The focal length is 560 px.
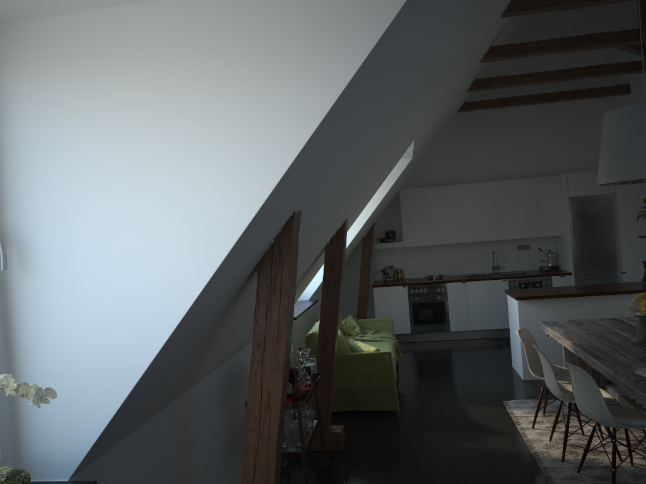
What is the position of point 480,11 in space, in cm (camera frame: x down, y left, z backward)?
(-144, -98, -349)

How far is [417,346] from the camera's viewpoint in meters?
8.20

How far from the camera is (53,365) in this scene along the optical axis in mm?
1984

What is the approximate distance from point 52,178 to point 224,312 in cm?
93

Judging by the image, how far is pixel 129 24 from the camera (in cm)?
191

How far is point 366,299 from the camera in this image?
28.6ft

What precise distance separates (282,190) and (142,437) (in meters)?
1.39

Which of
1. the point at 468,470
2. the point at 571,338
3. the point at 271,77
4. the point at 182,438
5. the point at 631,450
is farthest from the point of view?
the point at 571,338

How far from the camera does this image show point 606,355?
3.78m

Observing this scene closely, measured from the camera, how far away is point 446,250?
360 inches

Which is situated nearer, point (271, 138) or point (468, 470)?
point (271, 138)

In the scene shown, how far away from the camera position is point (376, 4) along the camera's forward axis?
5.88ft

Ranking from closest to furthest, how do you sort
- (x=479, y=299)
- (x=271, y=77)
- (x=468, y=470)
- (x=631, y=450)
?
(x=271, y=77)
(x=631, y=450)
(x=468, y=470)
(x=479, y=299)

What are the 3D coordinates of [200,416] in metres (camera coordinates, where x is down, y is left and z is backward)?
(1.01, 0.71, -3.23)

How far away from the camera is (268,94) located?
6.07 feet

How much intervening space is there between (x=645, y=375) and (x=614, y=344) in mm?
900

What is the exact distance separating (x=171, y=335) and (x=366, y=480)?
256cm

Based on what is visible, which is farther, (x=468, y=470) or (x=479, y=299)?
(x=479, y=299)

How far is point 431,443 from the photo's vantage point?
4.50 meters

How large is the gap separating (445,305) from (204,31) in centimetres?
712

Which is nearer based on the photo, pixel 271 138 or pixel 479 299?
pixel 271 138

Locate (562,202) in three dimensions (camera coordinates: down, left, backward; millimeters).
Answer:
(-591, -3592, -8393)

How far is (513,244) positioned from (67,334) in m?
8.06
